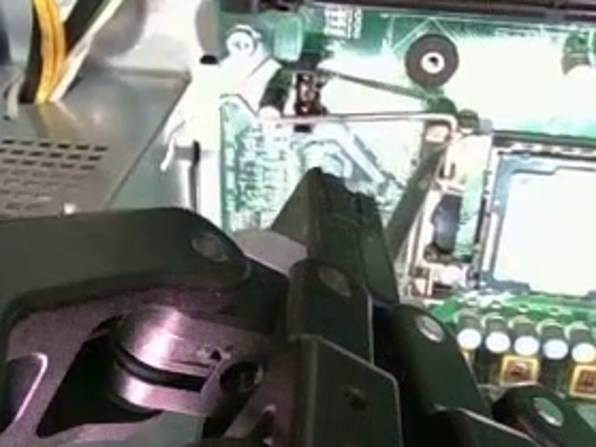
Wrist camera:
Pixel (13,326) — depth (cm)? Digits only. 8
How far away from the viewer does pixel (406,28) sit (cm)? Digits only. 19
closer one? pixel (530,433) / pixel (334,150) pixel (530,433)
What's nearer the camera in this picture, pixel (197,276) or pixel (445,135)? pixel (197,276)
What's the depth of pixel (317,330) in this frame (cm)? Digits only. 11
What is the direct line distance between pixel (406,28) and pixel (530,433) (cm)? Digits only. 11
